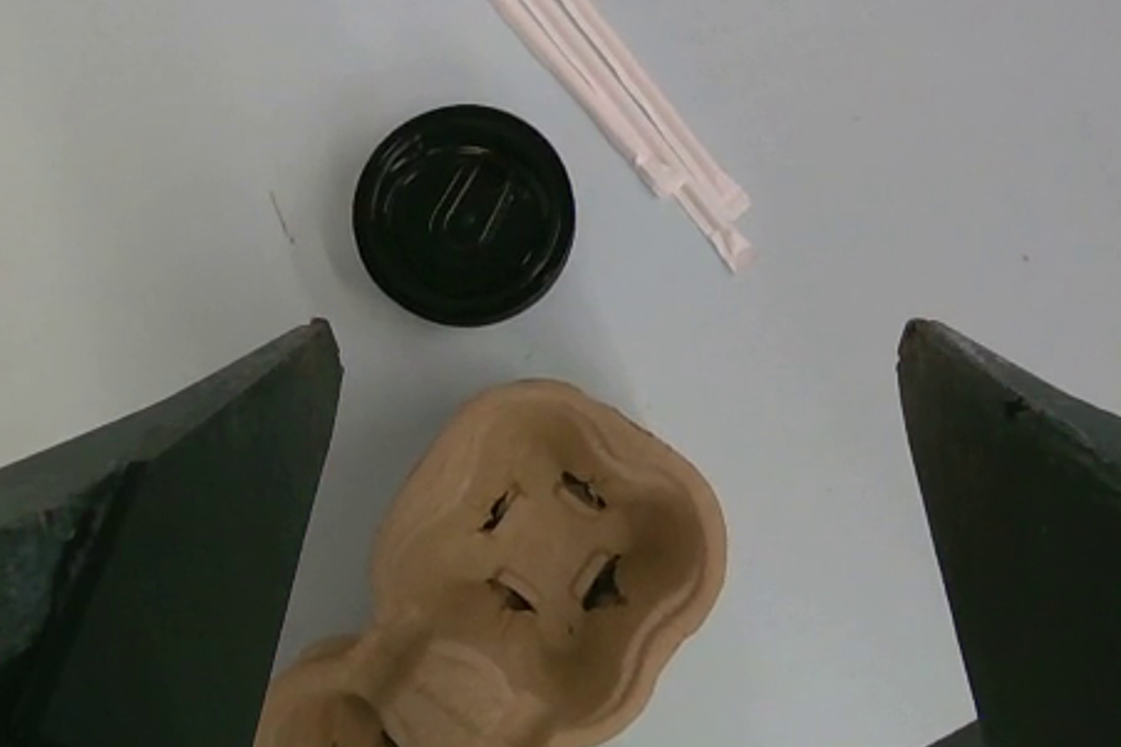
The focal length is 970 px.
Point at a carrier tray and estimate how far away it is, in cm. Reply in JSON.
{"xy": [494, 621], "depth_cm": 33.0}
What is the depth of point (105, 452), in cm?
9.4
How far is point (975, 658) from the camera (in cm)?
11.8
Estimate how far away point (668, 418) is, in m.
0.418
